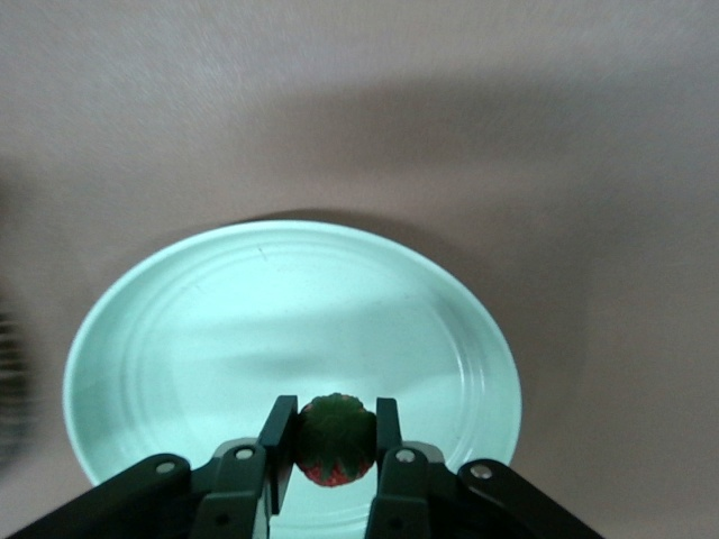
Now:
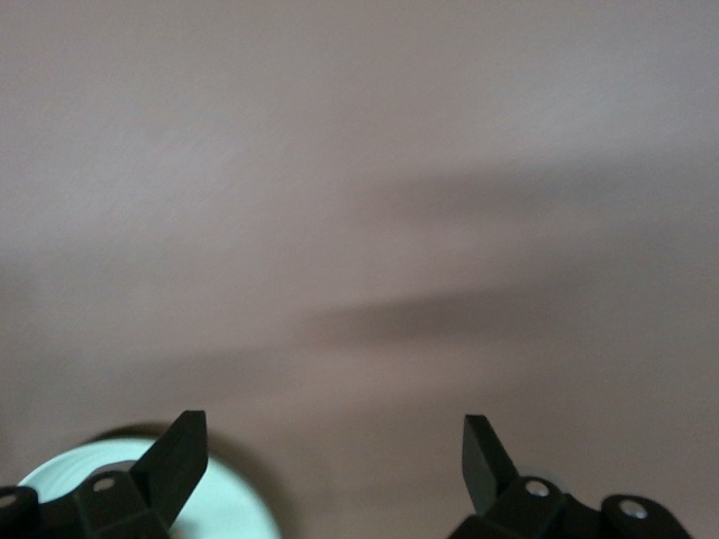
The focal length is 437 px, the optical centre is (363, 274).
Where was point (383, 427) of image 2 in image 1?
[702, 217]
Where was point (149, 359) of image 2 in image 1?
[321, 78]
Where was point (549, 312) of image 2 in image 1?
out of view
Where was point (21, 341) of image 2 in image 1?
[79, 35]
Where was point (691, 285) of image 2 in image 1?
out of view
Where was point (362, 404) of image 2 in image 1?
[679, 175]
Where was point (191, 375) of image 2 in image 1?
[395, 112]
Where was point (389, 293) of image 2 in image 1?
out of view
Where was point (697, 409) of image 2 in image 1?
out of view
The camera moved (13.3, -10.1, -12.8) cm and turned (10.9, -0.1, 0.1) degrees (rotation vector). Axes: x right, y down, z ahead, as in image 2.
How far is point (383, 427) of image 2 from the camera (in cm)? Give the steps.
Same point in image 1: (702, 217)
Lens distortion: small
Corrected for the turn = (702, 217) rotated by (-10.9, 0.1, -0.1) degrees = (701, 300)
Disparity in x = 701 - 383 = 318 px
Pixels from centre = 701 - 363 = 338 px
Depth = (focal length * move right - pixels from centre * move ahead) / disparity = (437 * 13.3 - 338 * (-12.8)) / 318 = (5812.1 - (-4326.4)) / 318 = 10138.5 / 318 = 31.9 cm
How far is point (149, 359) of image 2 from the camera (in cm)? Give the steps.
Same point in image 1: (321, 78)
Lens distortion: small
Corrected for the turn = (321, 78) rotated by (-10.9, 0.1, -0.1) degrees = (324, 171)
Disparity in y = 171 - 359 = -188 px
Pixels from centre = 171 - 274 = -103 px
Depth = (focal length * move down - pixels from centre * move ahead) / disparity = (437 * (-10.1) - (-103) * (-12.8)) / (-188) = (-4413.7 - 1318.4) / (-188) = -5732.1 / (-188) = 30.5 cm
